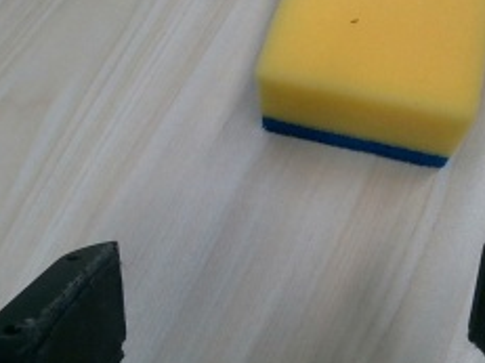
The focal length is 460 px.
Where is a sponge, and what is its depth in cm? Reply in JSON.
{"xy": [378, 68], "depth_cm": 13.9}
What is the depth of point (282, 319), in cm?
15.3
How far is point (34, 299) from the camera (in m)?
0.073
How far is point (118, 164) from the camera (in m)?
0.177
